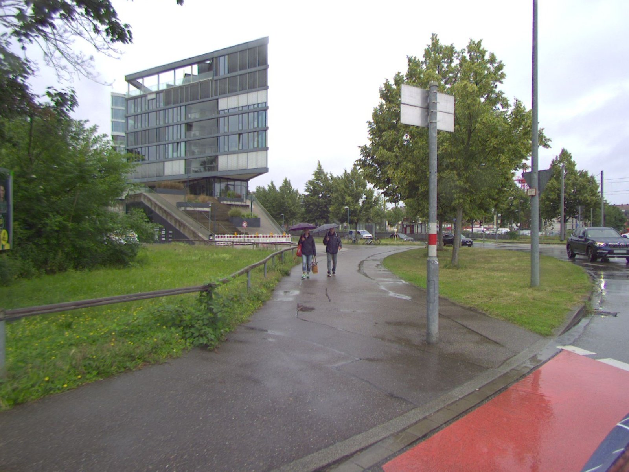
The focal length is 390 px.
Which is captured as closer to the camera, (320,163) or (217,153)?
(217,153)

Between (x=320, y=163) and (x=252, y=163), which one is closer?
(x=252, y=163)

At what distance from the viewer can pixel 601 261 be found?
1822 centimetres

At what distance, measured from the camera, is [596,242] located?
1880cm

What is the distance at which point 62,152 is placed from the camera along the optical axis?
53.7 feet

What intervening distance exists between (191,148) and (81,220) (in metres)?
53.9

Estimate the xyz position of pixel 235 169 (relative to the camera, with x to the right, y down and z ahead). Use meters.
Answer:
(-12.15, -9.83, 59.76)

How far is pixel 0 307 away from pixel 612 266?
22680 millimetres

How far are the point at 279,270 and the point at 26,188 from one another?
1003 centimetres

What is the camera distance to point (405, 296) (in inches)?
350

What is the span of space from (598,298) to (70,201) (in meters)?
17.5

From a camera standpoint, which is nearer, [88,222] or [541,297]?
[541,297]

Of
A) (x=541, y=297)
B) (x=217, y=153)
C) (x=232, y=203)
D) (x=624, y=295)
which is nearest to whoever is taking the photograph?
(x=541, y=297)

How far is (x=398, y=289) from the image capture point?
33.4ft

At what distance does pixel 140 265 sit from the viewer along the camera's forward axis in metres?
17.2

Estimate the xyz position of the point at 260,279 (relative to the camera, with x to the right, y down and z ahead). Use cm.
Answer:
(-128, 101, 930)

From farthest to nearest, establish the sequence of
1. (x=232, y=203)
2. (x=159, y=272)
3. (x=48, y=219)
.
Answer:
(x=232, y=203) > (x=48, y=219) > (x=159, y=272)

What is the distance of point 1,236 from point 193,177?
53663 mm

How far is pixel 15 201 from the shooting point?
13961mm

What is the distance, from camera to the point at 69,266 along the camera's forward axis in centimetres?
1446

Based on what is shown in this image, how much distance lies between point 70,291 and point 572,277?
13904mm

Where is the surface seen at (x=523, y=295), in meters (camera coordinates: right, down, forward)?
(4.73, 1.29, 8.82)

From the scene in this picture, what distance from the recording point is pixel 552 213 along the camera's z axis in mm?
67128
